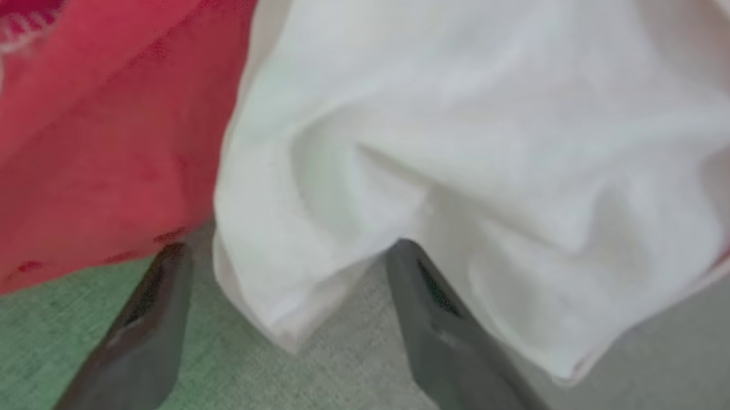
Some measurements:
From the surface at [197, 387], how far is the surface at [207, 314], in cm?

2.0

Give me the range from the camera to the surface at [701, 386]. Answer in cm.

20.2

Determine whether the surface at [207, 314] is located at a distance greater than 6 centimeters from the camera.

yes

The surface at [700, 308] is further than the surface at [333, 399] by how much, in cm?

5.5

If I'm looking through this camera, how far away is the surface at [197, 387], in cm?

12.4

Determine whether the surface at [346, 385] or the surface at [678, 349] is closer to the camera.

surface at [346, 385]

